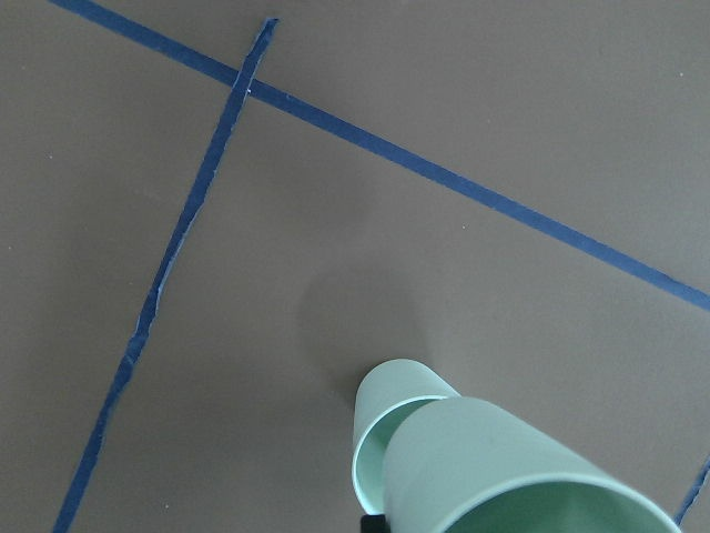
Question: How far from the camera would you say pixel <374, 47> is? A rough figure will do.
Answer: 29 centimeters

Question: How much distance separates the camera from pixel <439, 281>? A rough figure will do.
Answer: 32 centimeters

Question: Tell me the distance from the viewpoint to pixel <127, 341>. A rough figure will do.
Answer: 31 centimeters

Question: How far from the camera would you say pixel <423, 99> is? A rough figure will do.
Answer: 30 centimeters

Question: depth of pixel <99, 366>
A rough figure will do.
Answer: 31 centimeters

